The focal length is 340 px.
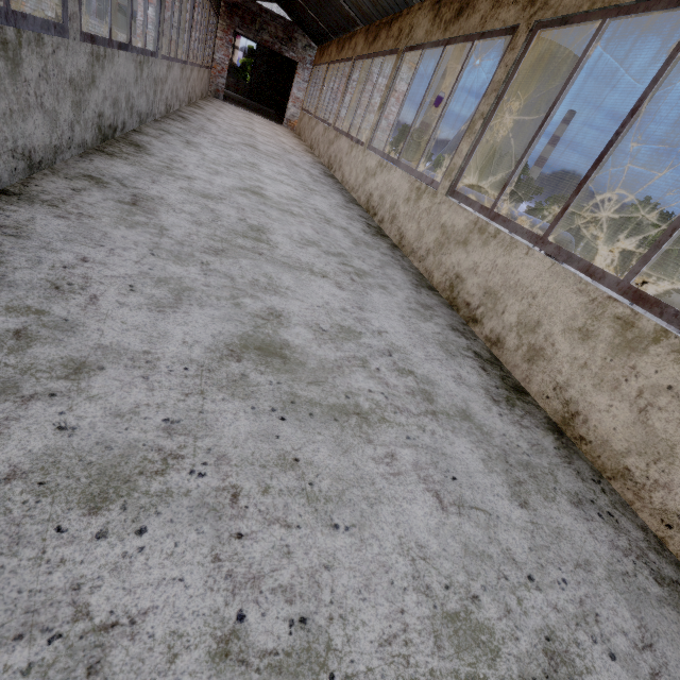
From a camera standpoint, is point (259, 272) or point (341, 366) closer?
point (341, 366)

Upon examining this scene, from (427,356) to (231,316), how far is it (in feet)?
4.25

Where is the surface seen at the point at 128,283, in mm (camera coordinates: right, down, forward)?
(-1087, -291, 1743)

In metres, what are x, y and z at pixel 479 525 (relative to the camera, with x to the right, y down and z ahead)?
(0.54, 0.72, 1.33)

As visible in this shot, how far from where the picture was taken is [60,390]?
3.73 ft

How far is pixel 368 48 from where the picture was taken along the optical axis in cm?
714

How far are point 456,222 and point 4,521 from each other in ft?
12.2

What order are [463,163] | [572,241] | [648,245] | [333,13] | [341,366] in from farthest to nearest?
[648,245], [572,241], [333,13], [463,163], [341,366]

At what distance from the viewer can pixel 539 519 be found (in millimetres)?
1471

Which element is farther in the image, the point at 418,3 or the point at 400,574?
the point at 418,3

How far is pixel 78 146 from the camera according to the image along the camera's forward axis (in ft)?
9.58

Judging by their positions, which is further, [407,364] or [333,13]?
[333,13]

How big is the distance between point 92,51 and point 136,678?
416 cm

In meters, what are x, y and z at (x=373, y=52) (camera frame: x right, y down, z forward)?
(0.67, -5.75, 6.80)

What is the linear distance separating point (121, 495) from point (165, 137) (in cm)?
522

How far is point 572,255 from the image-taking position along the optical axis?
7.68 feet

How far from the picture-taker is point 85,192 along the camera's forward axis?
2398 mm

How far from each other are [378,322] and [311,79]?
1489cm

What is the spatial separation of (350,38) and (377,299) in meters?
9.33

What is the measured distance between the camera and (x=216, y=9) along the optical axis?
34.5ft

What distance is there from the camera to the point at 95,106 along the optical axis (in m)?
3.11

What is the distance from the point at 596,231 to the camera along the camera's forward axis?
24203mm

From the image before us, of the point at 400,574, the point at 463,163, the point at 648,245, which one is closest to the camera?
the point at 400,574
